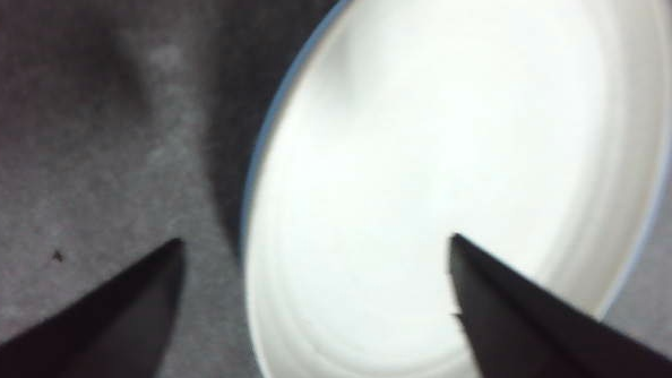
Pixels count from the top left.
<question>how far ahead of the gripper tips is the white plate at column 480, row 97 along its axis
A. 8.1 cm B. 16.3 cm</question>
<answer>A</answer>
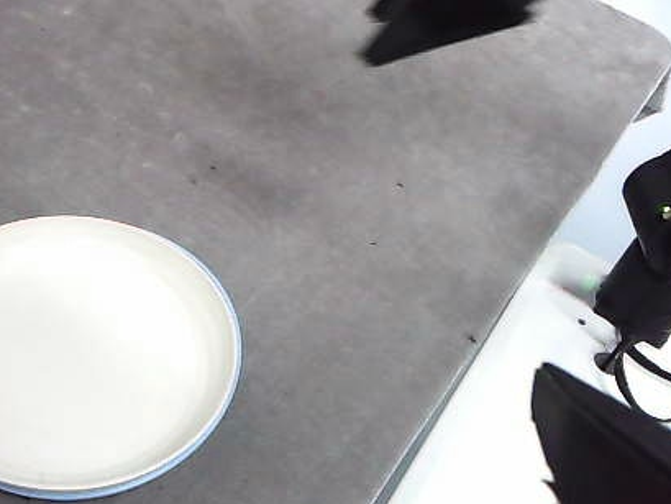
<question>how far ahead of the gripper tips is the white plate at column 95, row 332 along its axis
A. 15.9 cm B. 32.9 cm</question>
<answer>B</answer>
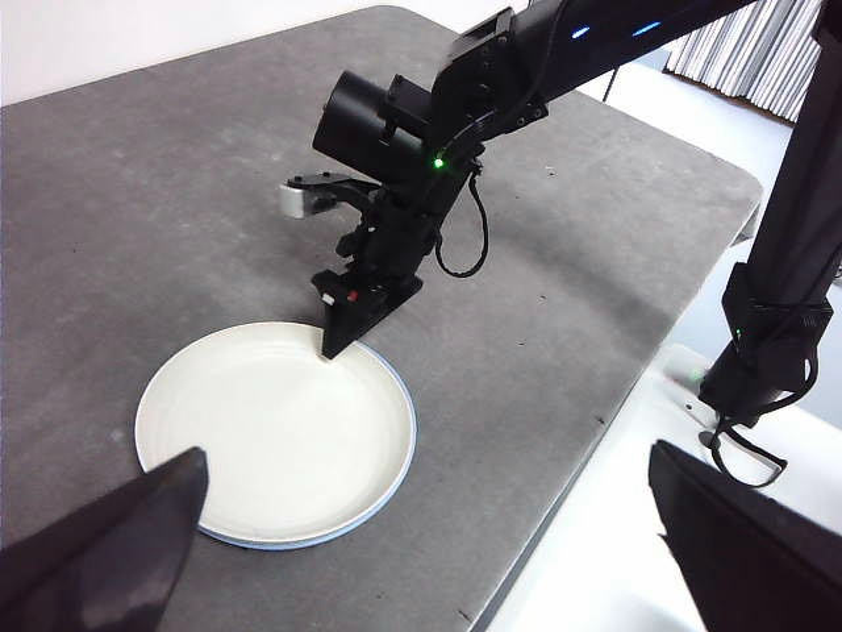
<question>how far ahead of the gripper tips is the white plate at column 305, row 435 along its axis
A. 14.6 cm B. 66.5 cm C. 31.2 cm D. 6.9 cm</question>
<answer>C</answer>
